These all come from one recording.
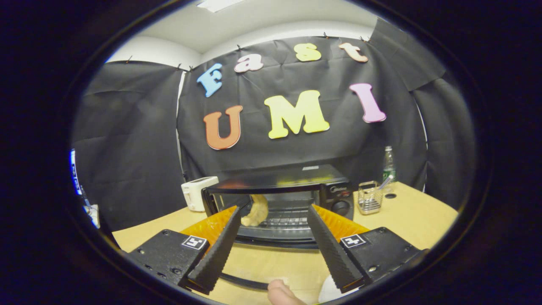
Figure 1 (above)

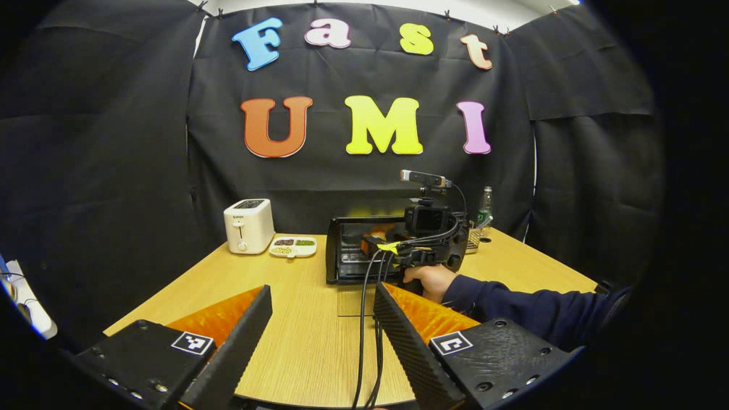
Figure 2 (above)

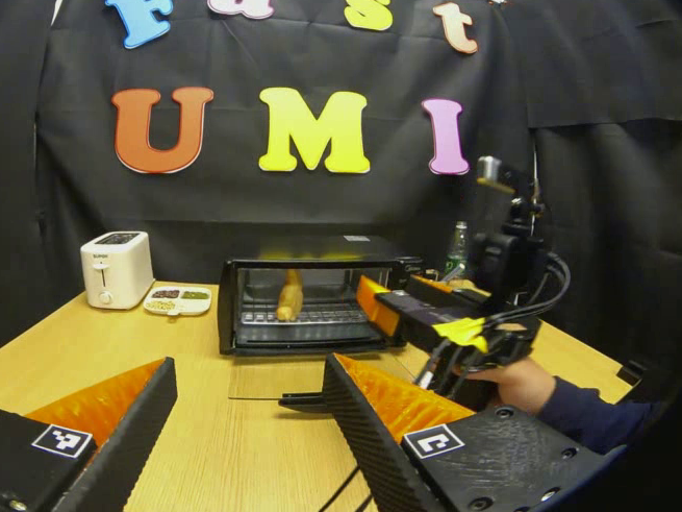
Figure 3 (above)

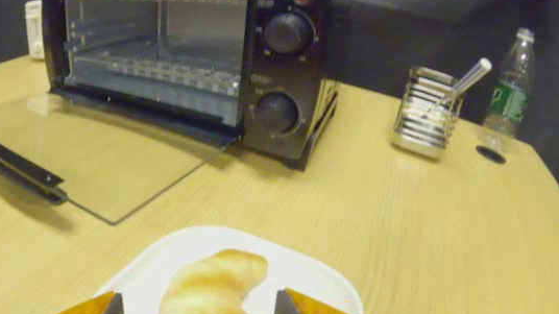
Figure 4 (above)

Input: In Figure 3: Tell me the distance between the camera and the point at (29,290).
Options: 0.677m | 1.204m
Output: 0.677m
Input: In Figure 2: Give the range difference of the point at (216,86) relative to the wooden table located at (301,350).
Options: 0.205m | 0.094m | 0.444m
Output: 0.444m
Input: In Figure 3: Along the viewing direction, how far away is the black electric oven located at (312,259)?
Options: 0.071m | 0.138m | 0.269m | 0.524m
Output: 0.524m
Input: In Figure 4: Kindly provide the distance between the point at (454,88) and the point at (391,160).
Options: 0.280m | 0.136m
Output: 0.136m
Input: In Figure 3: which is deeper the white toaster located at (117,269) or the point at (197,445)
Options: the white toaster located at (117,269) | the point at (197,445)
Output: the white toaster located at (117,269)
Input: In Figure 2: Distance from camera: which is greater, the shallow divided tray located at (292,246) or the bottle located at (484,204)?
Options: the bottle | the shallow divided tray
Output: the bottle
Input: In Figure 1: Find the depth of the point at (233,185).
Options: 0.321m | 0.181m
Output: 0.321m
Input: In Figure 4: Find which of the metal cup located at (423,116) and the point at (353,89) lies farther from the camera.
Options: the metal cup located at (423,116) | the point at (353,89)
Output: the point at (353,89)
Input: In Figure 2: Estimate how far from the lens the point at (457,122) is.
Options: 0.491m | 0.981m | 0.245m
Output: 0.981m
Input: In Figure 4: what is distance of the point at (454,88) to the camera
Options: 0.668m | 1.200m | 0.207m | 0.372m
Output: 0.372m
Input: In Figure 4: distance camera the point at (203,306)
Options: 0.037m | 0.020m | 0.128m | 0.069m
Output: 0.128m
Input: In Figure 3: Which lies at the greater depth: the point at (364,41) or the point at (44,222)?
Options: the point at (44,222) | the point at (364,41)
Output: the point at (364,41)
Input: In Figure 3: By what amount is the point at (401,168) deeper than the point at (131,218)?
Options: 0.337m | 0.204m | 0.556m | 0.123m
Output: 0.204m
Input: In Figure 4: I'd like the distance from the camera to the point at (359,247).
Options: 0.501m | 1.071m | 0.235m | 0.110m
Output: 0.235m
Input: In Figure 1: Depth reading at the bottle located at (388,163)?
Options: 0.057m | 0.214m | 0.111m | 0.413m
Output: 0.413m
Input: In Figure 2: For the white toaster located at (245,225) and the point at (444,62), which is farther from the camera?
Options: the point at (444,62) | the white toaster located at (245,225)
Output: the point at (444,62)
